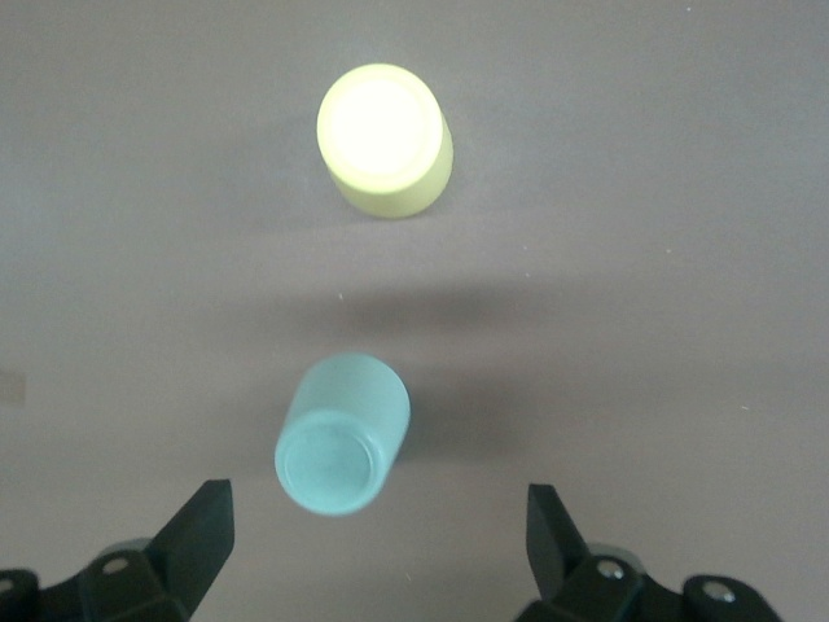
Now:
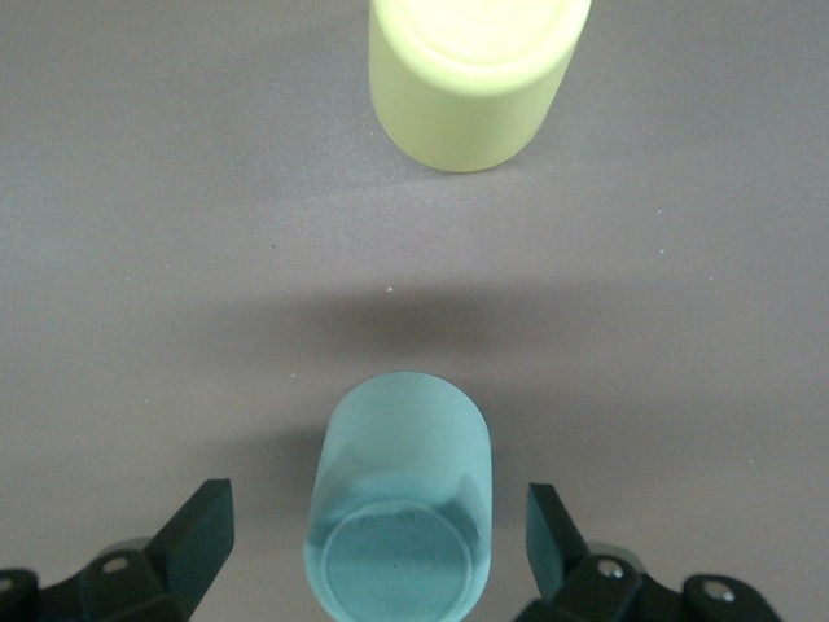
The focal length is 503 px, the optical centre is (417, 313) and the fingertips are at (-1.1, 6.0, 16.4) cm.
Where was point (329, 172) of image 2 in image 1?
[300, 215]
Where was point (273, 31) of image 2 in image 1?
[261, 121]
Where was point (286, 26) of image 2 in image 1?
[270, 118]
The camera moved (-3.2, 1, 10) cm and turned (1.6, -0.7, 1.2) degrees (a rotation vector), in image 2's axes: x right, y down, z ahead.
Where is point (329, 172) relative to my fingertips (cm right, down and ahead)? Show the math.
In image 1: (300, 215)
Lens distortion: small
With the camera's turn undone = (300, 215) rotated by (-1.6, 0.7, -1.2) degrees = (305, 232)
Disparity in y = 232 - 172 = 60 px
Pixels from centre = 232 - 313 = -81 px
Depth = (focal length * move down - pixels from centre * move ahead) / disparity = (503 * 1 - (-81) * 10) / 60 = (503 - (-810)) / 60 = 1313 / 60 = 21.9 cm
Right of the camera = (x - centre x) * depth / focal length = (329 - 417) * 21.9 / 503 = -3.8 cm
Down from the camera = (y - centre y) * depth / focal length = (172 - 313) * 21.9 / 503 = -6.1 cm
From the fingertips = (right, down, depth) - fingertips = (-3.8, -6.1, 21.9) - (-1.1, 6.0, 16.4) = (-2.7, -12.1, 5.5) cm
Between the fingers? no
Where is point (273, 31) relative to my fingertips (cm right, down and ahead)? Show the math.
In image 1: (261, 121)
Lens distortion: small
With the camera's turn undone = (261, 121) rotated by (-1.6, 0.7, -1.2) degrees = (265, 141)
Disparity in y = 141 - 31 = 110 px
Pixels from centre = 141 - 313 = -172 px
Depth = (focal length * move down - pixels from centre * move ahead) / disparity = (503 * 1 - (-172) * 10) / 110 = (503 - (-1720)) / 110 = 2223 / 110 = 20.2 cm
Right of the camera = (x - centre x) * depth / focal length = (273 - 417) * 20.2 / 503 = -5.8 cm
Down from the camera = (y - centre y) * depth / focal length = (31 - 313) * 20.2 / 503 = -11.3 cm
From the fingertips = (right, down, depth) - fingertips = (-5.8, -11.3, 20.2) - (-1.1, 6.0, 16.4) = (-4.7, -17.3, 3.8) cm
Between the fingers? no
